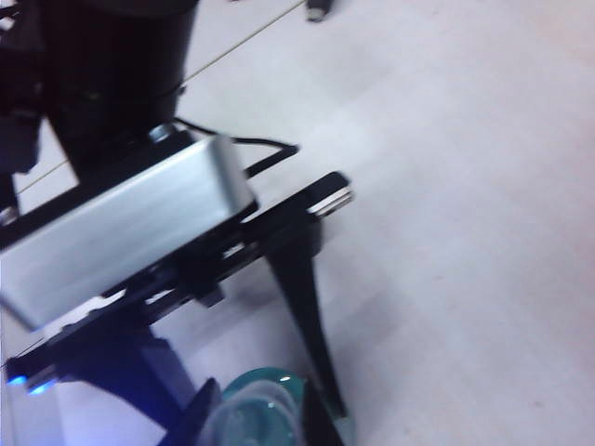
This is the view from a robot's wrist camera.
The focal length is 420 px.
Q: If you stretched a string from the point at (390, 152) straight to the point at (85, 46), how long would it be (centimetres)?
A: 19 centimetres.
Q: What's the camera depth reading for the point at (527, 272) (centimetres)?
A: 22 centimetres.
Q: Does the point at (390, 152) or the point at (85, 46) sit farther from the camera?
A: The point at (390, 152).
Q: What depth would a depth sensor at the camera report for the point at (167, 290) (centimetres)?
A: 19 centimetres.
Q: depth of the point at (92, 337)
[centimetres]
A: 17 centimetres.
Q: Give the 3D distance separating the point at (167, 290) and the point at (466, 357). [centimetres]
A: 15 centimetres.
